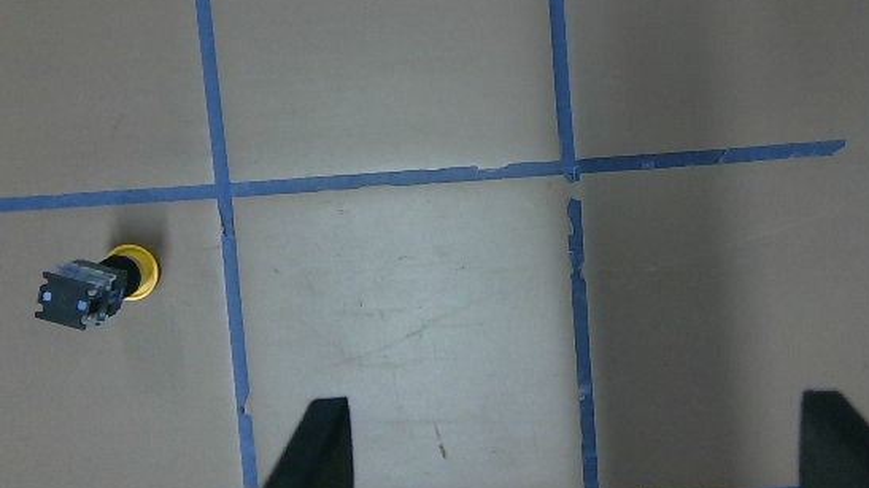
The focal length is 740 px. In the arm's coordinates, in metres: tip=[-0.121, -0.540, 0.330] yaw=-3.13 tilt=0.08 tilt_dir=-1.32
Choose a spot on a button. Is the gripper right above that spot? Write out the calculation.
Button: at (150, 269)
Spot straight below the gripper: (544, 208)
Error right in the image ≈ -0.273 m
Error up in the image ≈ -0.037 m
Image right, in the arm's axes = (cos(yaw), sin(yaw)) = (cos(-3.13), sin(-3.13)) = (-1.000, -0.012)
Image up, in the arm's axes = (-sin(yaw), cos(yaw)) = (0.012, -1.000)
Move = error right · image right + error up · image up = -0.273 · (-1.000, -0.012) + (-0.037) · (0.012, -1.000) = (0.273, 0.040) m
New position = tip + move = (-0.121, -0.540) + (0.273, 0.040) = (0.152, -0.500) m
Length of the move = √(0.273² + 0.040²) = 0.276 m
Lined up (within 0.02 m)? 0.276 ≥ 0.02, so no
